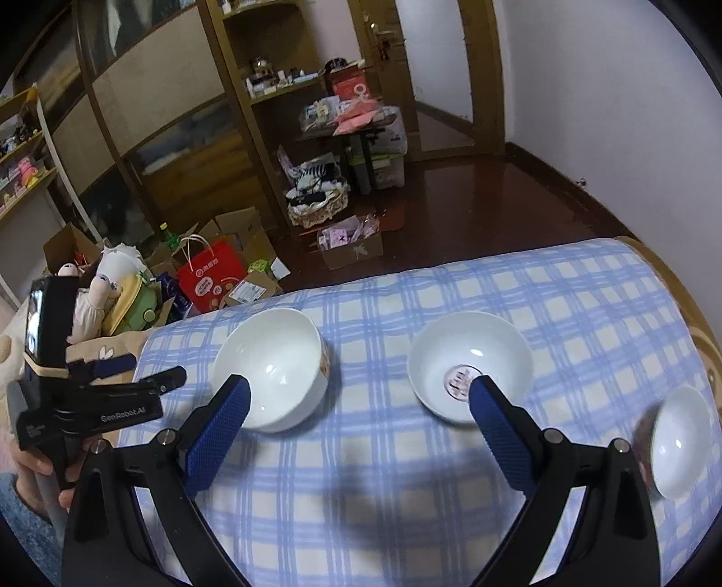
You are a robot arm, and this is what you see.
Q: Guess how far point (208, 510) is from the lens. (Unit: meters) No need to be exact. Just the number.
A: 0.20
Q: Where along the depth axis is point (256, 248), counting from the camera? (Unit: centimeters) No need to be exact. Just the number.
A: 107
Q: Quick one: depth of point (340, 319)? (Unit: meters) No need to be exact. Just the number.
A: 0.34
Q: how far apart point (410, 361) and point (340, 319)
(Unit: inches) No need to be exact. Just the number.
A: 5
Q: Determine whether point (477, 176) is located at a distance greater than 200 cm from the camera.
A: No.
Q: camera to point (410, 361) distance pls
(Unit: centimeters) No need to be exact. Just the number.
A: 24
